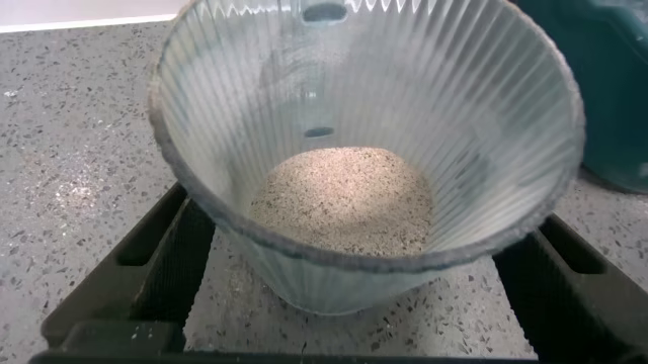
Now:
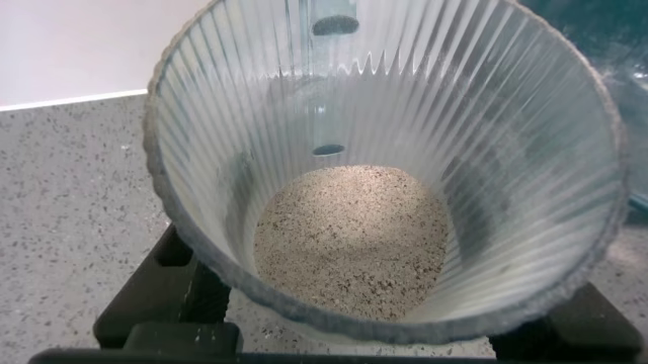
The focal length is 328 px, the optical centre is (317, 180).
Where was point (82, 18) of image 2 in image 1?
out of view
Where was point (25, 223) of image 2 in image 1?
out of view
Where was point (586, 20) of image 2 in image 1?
out of view
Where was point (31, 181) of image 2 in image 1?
out of view
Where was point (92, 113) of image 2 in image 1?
out of view
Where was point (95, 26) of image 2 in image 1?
out of view
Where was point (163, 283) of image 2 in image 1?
on the gripper
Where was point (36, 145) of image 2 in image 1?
out of view
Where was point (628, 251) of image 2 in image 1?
out of view
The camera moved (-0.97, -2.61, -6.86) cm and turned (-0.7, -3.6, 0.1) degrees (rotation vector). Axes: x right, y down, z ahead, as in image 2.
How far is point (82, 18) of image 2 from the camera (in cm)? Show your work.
Same point in image 1: out of view, so can't triangulate
Depth by eye ≈ 23.7 cm
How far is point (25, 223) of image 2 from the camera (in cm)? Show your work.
Same point in image 1: out of view, so can't triangulate
Depth by eye ≈ 24.0 cm
